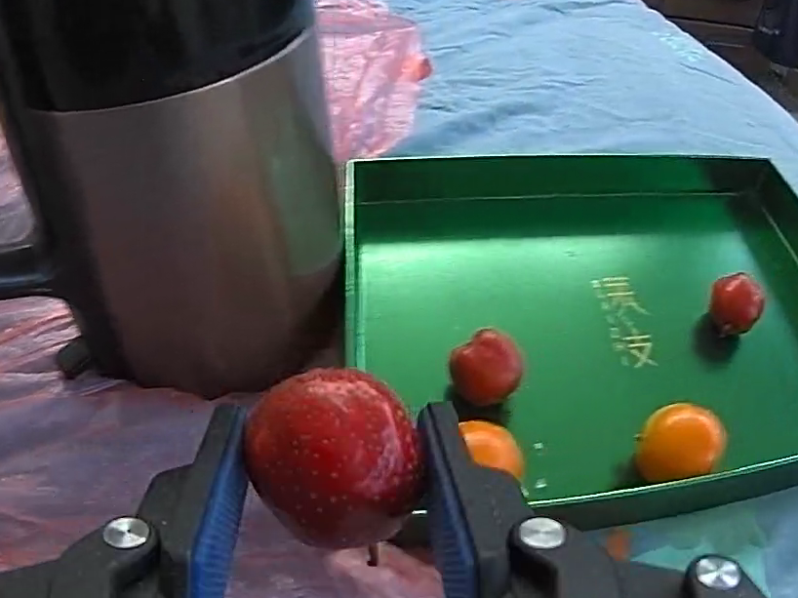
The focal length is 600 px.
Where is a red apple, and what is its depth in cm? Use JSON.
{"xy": [336, 460], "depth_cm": 9.6}
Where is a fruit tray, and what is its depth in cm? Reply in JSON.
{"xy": [595, 258], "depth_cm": 32.4}
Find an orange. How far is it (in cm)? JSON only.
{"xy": [682, 438], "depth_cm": 20.5}
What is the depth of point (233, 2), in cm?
17.6
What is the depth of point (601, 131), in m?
0.42
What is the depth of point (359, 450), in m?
0.10
